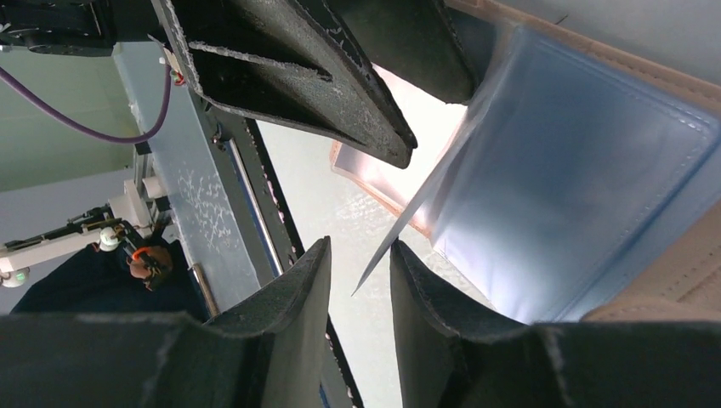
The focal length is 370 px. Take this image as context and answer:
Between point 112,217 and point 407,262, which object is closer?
point 407,262

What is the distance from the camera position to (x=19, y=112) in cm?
131.7

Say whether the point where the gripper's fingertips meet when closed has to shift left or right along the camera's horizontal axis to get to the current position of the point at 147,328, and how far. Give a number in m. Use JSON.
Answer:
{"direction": "left", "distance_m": 0.018}

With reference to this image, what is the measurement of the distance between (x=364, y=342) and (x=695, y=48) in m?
0.244

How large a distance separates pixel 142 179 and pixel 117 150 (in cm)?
114.4

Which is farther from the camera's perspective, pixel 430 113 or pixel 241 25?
pixel 430 113

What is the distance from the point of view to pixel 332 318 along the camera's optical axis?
0.304 metres

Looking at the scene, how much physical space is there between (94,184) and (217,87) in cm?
215.5

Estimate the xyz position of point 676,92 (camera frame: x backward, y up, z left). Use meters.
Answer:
(-0.095, 0.029, -0.082)

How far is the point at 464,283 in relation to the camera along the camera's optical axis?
17.7 cm

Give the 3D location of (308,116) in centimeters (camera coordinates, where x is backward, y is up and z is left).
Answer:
(-12.9, 3.1, 2.0)

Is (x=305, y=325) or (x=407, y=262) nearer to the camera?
(x=305, y=325)

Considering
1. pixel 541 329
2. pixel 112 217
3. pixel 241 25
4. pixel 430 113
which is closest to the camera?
pixel 541 329

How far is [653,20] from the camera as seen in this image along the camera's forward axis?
96 millimetres

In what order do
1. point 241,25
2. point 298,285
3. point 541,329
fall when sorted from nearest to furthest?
point 541,329
point 298,285
point 241,25

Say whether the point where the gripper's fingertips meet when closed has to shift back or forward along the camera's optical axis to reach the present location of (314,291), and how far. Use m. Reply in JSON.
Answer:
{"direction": "back", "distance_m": 0.054}

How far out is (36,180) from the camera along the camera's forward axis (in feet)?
5.484

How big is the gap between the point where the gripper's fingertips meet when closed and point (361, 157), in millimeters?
58

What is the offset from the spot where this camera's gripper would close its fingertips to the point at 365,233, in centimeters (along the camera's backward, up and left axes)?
(-8.1, -0.1, -0.3)

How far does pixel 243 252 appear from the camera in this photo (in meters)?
0.429

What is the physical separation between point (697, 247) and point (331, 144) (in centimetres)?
18.0

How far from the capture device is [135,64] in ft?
2.033

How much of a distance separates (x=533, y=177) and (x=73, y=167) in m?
2.166

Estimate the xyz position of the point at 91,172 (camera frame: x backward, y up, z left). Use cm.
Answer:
(-183.3, 15.8, 137.6)

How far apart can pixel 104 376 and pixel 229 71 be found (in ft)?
0.402

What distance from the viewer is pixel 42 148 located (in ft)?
5.003

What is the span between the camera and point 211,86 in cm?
13.0
